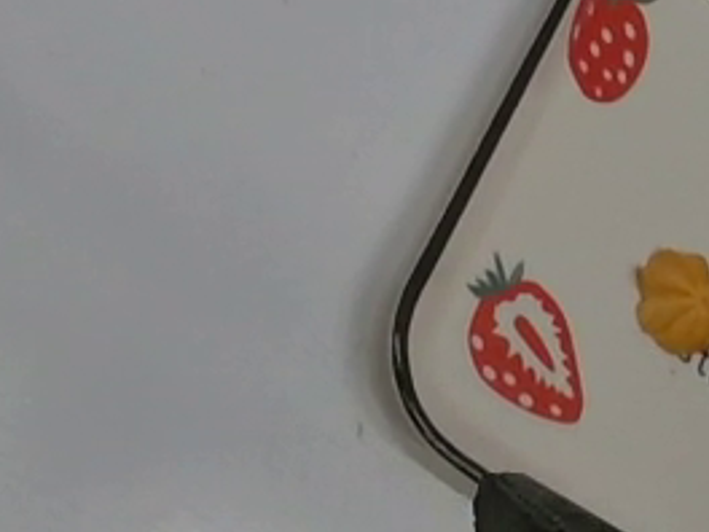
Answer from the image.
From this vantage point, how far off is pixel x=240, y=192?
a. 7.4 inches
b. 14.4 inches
b
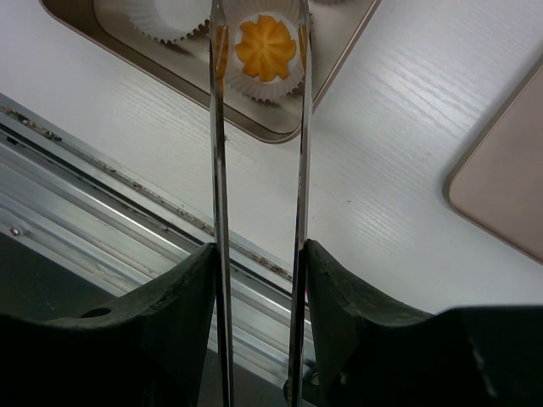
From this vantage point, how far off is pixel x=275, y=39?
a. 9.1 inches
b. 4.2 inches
a
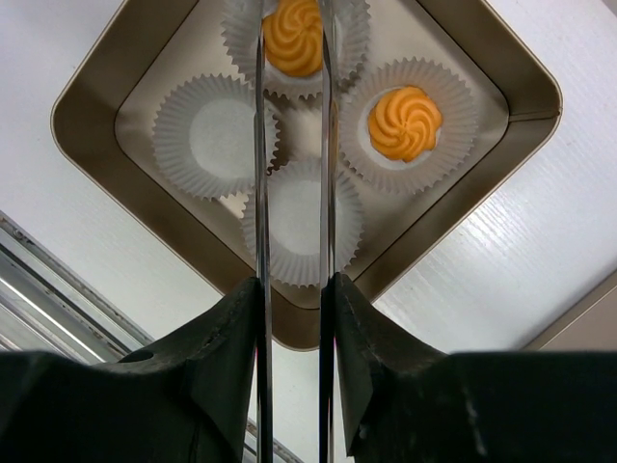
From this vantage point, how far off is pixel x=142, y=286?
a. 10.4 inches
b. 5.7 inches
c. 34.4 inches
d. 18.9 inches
a
